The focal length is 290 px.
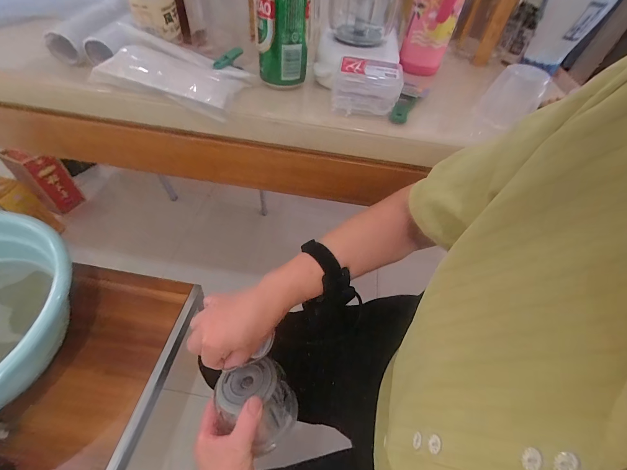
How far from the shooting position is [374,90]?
1.146 ft

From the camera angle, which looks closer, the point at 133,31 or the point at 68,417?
the point at 133,31

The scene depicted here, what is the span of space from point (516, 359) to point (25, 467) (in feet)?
1.962

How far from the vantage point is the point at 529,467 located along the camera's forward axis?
0.158 m

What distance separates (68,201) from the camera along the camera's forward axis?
115.3cm

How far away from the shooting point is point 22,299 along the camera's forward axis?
0.481m

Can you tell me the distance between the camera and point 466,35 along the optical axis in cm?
56.3

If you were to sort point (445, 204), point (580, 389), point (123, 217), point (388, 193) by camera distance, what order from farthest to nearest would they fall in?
point (123, 217)
point (388, 193)
point (445, 204)
point (580, 389)

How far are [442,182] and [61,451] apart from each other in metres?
0.609

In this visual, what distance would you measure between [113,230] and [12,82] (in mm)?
1207

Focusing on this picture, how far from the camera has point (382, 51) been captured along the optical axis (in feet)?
1.374

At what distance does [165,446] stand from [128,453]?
1.609 feet

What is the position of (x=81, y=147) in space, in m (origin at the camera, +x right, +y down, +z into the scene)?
(-0.347, -0.130, 0.434)

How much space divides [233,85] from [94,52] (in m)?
0.193

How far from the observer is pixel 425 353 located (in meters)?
0.250

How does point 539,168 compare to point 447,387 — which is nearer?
point 539,168

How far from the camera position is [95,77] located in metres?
0.364

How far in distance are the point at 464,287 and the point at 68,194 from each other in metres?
1.425

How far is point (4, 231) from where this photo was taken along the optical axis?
48.7 centimetres

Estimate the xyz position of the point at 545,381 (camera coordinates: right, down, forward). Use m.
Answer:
(0.137, 0.086, 0.171)

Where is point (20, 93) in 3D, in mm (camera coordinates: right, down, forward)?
(-388, -188, 385)

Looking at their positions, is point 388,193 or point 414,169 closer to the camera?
point 414,169

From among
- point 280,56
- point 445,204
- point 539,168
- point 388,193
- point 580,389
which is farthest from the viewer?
point 388,193
